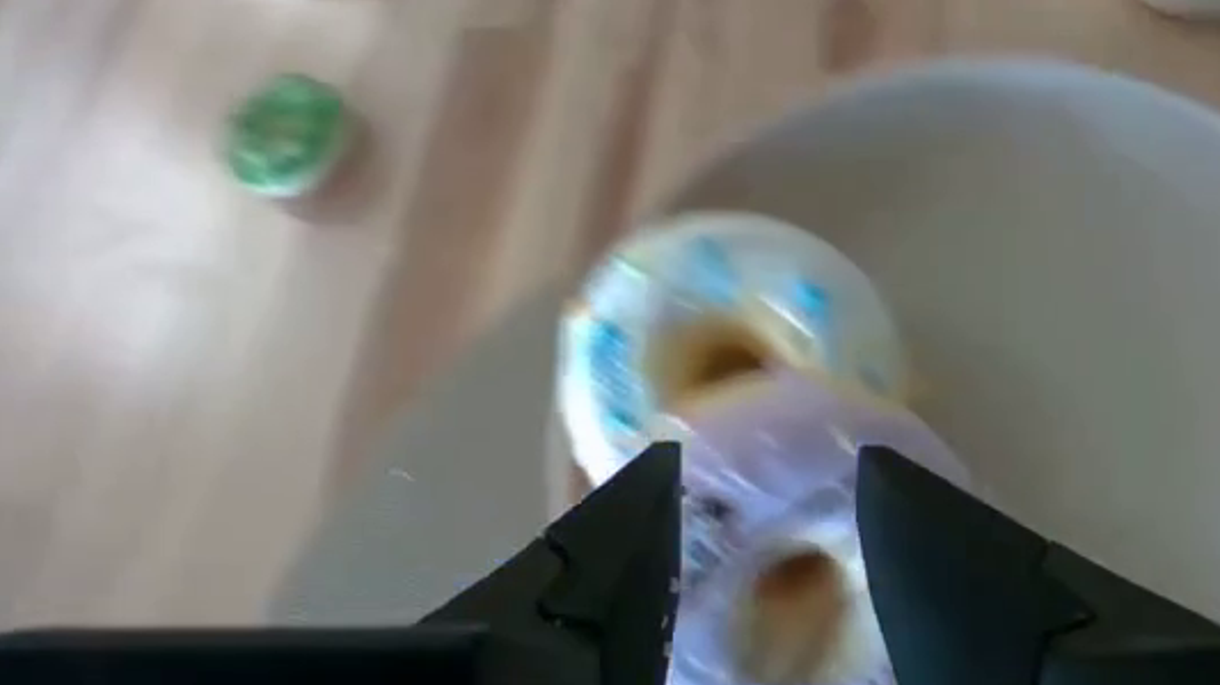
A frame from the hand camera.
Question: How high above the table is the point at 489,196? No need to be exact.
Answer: around 0 mm

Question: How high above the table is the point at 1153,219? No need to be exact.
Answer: around 16 mm

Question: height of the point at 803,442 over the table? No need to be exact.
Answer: around 73 mm

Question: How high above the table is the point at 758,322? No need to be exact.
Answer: around 43 mm

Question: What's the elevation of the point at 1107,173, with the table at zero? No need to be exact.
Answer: around 20 mm

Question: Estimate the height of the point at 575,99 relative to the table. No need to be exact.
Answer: around 0 mm

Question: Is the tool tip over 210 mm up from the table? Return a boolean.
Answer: false

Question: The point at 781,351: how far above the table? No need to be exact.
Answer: around 40 mm

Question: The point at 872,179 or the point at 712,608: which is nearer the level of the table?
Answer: the point at 872,179

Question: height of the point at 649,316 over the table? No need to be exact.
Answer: around 52 mm

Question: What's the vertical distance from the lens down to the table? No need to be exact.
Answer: around 206 mm

